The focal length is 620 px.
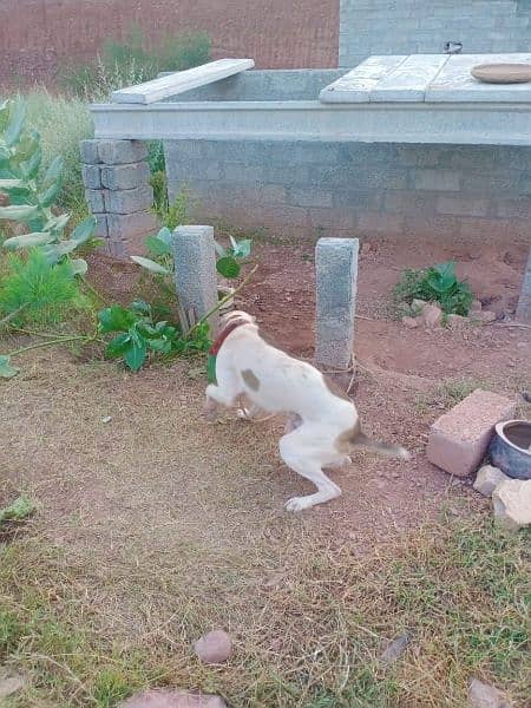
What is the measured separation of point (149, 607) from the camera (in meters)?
2.47

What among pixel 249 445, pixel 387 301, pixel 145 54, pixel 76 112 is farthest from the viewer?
pixel 145 54

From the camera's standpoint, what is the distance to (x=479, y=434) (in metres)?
3.00

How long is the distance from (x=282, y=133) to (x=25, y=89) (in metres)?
19.9

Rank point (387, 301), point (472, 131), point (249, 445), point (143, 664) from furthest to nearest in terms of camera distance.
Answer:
1. point (387, 301)
2. point (472, 131)
3. point (249, 445)
4. point (143, 664)

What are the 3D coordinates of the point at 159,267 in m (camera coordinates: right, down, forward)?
(-0.72, -0.59, 4.22)

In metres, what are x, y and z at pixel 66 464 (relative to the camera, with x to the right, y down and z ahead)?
(-1.05, 0.59, 3.27)

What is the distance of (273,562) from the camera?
264 centimetres

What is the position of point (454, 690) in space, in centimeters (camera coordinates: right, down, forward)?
(67, 119, 218)

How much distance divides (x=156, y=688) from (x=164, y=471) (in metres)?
1.16

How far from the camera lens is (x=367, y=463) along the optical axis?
321cm

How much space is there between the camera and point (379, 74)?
5.12 metres

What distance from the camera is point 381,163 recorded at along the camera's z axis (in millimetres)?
6570

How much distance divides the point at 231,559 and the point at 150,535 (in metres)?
0.41

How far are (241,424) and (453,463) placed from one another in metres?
1.18

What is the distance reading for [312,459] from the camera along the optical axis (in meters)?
2.79

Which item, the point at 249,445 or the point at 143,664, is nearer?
the point at 143,664

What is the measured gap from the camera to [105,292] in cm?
498

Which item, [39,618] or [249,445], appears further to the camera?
[249,445]

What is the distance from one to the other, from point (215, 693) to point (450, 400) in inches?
86.2

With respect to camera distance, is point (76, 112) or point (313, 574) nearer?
point (313, 574)

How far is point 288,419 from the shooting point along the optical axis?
10.6 feet

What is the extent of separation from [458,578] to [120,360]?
2563 mm
